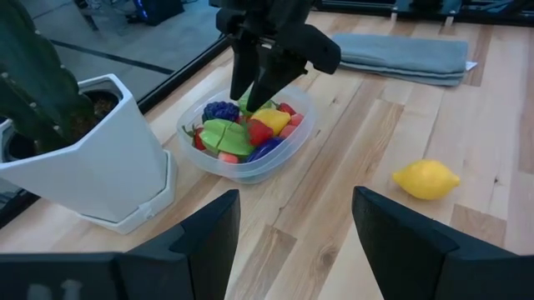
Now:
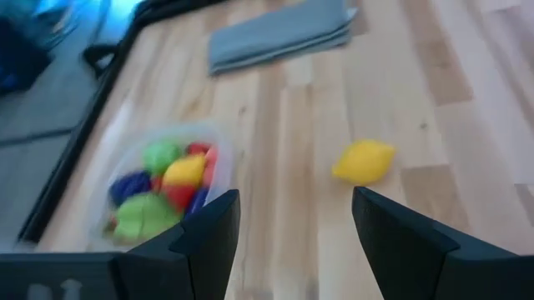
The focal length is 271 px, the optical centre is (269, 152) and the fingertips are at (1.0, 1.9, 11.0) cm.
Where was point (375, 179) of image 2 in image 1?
[428, 198]
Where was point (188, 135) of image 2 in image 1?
[283, 97]
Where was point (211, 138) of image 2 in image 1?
[300, 108]
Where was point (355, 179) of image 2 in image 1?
[409, 190]
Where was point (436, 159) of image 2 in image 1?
[496, 212]
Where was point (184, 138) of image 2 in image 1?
[279, 97]
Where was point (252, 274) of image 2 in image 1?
[286, 218]
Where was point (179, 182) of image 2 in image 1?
[262, 125]
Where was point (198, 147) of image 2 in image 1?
[287, 108]
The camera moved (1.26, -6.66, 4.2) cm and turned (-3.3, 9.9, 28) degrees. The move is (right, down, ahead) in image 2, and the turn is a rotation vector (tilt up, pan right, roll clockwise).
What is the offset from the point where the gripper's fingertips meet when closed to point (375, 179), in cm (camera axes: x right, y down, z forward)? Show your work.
In image 1: (428, 198)
Lens distortion: small
Corrected for the turn = (428, 198) rotated by (3.3, -9.9, -28) degrees = (371, 117)
Shift in y = 117 - 179 = -62 px
Pixels from centre = 117 - 152 = -35 px
Depth = (focal length * move down - pixels from centre * move ahead) / shift = (271 * (-6.66) - (-35) * 4.2) / (-62) = (-1804.86 - (-147)) / (-62) = -1657.86 / (-62) = 26.7 cm
Right of the camera = (x - centre x) * depth / focal length = (375 - 269) * 26.7 / 271 = 10.4 cm
Down from the camera = (y - centre y) * depth / focal length = (179 - 152) * 26.7 / 271 = 2.7 cm
Offset = (right, down, depth) - fingertips = (10.4, 2.7, 26.7) - (1.0, 1.9, 11.0) = (9.4, 0.8, 15.7) cm
If I closed now, would that point be between the fingertips? no
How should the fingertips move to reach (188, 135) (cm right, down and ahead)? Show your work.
In image 1: (283, 97)
Lens distortion: small
Corrected for the turn = (283, 97) rotated by (3.3, -9.9, -28) degrees = (206, 91)
Shift in y = 91 - 135 = -44 px
Pixels from centre = 91 - 152 = -61 px
Depth = (focal length * move down - pixels from centre * move ahead) / shift = (271 * (-6.66) - (-61) * 4.2) / (-44) = (-1804.86 - (-256.2)) / (-44) = -1548.66 / (-44) = 35.2 cm
Right of the camera ~ -10.7 cm
Down from the camera ~ -2.3 cm
Offset = (right, down, depth) - fingertips = (-10.7, -2.3, 35.2) - (1.0, 1.9, 11.0) = (-11.7, -4.2, 24.2) cm
If I closed now, would that point be between the fingertips? no
